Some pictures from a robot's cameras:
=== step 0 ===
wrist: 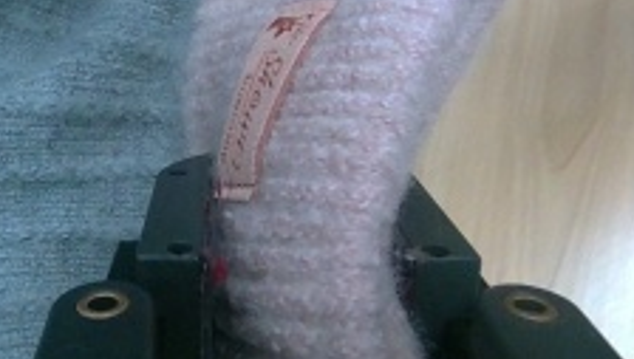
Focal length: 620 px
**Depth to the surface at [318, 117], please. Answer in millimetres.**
About 86 millimetres.

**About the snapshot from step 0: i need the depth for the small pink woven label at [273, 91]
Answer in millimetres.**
Roughly 91 millimetres from the viewpoint.

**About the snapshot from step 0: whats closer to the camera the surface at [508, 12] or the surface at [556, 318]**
The surface at [556, 318], it seems.

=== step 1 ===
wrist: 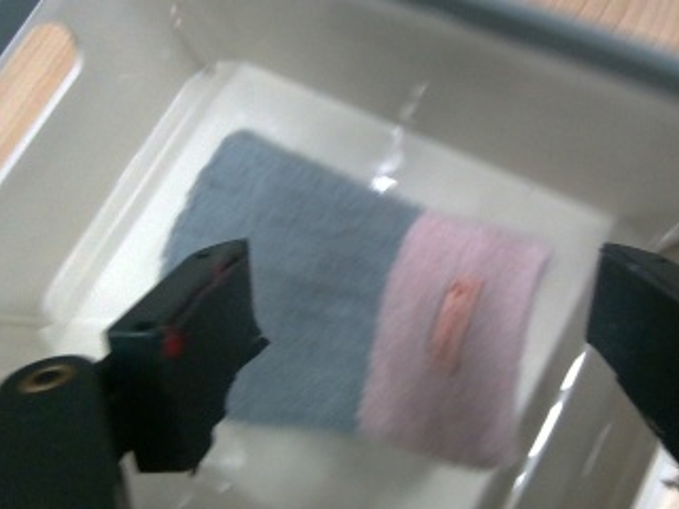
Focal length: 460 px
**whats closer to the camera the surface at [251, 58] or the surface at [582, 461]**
The surface at [582, 461] is in front.

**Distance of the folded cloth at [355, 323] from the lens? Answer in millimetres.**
168 millimetres.

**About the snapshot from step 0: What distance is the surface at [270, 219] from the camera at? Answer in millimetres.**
Around 86 millimetres.

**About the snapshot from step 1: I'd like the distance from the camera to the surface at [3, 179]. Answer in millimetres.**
199 millimetres from the camera.

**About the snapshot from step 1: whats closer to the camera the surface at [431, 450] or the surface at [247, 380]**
It looks like the surface at [431, 450] is nearer.

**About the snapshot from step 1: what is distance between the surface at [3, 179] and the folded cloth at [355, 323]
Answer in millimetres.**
Looks like 156 millimetres.

